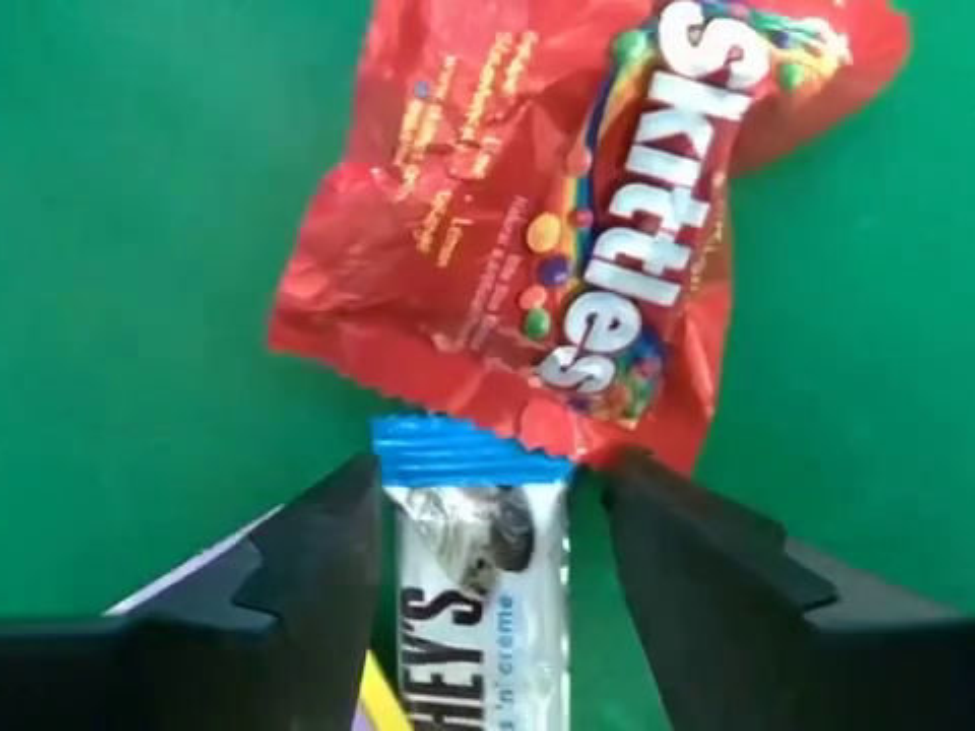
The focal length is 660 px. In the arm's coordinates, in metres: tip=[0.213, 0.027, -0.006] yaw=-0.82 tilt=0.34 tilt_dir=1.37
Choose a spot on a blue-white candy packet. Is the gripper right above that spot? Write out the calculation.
Blue-white candy packet: pixel (472, 591)
Spot straight below the gripper: (504, 477)
Offset right in the image ≈ -0.004 m
Offset up in the image ≈ -0.014 m
Image right, in the arm's axes = (cos(yaw), sin(yaw)) = (cos(-0.82), sin(-0.82)) = (0.682, -0.731)
Image up, in the arm's axes = (-sin(yaw), cos(yaw)) = (0.731, 0.682)
Move = offset right × image right + offset up × image up = -0.004 × (0.682, -0.731) + (-0.014) × (0.731, 0.682) = (-0.013, -0.007) m
Goal = tip + move = (0.213, 0.027) + (-0.013, -0.007) = (0.200, 0.020) m
Length of the move = √((-0.013)² + (-0.007)²) = 0.015 m
Lined up (within 0.02 m)? 0.015 < 0.02, so yes
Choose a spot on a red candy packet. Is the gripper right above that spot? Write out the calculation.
Red candy packet: pixel (594, 226)
Spot straight below the gripper: (504, 477)
Offset right in the image ≈ 0.013 m
Offset up in the image ≈ 0.039 m
Image right, in the arm's axes = (cos(yaw), sin(yaw)) = (cos(-0.82), sin(-0.82)) = (0.682, -0.731)
Image up, in the arm's axes = (-sin(yaw), cos(yaw)) = (0.731, 0.682)
Move = offset right × image right + offset up × image up = 0.013 × (0.682, -0.731) + 0.039 × (0.731, 0.682) = (0.037, 0.017) m
Goal = tip + move = (0.213, 0.027) + (0.037, 0.017) = (0.250, 0.044) m
Length of the move = √(0.037² + 0.017²) = 0.041 m
Lined up (within 0.02 m)? 0.041 ≥ 0.02, so no
